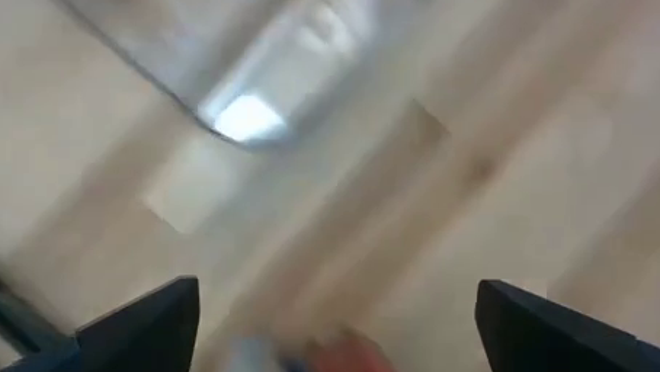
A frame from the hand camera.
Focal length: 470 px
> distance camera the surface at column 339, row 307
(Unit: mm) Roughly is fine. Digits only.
335
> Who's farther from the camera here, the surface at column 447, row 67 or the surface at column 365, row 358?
surface at column 447, row 67
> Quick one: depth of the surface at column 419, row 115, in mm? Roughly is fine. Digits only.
346
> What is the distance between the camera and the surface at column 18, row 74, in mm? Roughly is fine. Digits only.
311
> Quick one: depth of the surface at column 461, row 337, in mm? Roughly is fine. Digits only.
346
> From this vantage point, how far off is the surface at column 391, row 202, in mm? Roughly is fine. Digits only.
342
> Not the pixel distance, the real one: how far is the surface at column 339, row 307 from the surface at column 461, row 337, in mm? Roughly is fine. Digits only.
94
